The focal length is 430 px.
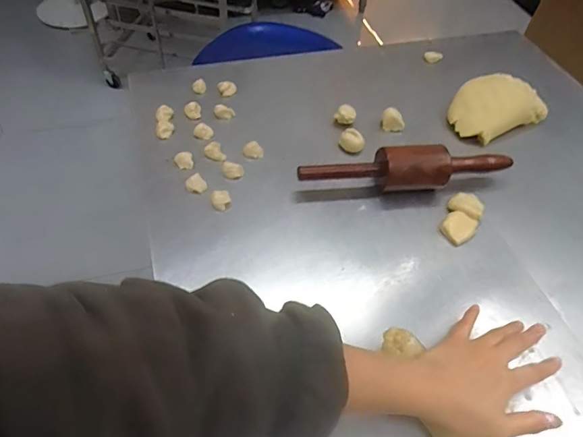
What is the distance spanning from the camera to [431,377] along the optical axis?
0.36 m

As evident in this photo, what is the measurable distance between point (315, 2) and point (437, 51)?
1.98 m

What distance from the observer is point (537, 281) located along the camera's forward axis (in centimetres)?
52.9

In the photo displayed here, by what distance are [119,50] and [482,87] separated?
5.336 feet

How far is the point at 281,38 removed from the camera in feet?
4.12

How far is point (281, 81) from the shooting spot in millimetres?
794

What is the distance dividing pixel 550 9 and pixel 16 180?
2232 mm

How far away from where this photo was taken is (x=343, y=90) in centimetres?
79.4

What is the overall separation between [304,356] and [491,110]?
0.56m

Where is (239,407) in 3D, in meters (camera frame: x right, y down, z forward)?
(-0.030, 0.109, 0.250)

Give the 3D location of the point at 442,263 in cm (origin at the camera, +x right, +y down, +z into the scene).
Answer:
(19.0, 5.7, 54.6)

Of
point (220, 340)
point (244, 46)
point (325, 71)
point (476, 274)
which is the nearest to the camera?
point (220, 340)

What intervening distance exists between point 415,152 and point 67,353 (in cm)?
48.5

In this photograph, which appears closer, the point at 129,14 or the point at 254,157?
the point at 254,157

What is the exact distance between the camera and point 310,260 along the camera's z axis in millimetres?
522

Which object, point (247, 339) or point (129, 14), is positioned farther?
point (129, 14)

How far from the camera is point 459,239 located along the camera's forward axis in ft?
1.80

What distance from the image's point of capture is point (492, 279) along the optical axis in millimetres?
534

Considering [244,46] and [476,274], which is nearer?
[476,274]

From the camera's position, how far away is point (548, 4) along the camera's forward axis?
1787 mm

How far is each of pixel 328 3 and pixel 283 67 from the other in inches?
82.53

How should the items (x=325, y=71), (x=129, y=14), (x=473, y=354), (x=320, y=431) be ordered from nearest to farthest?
(x=320, y=431) < (x=473, y=354) < (x=325, y=71) < (x=129, y=14)

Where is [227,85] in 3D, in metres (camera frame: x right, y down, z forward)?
(-0.104, -0.217, 0.705)
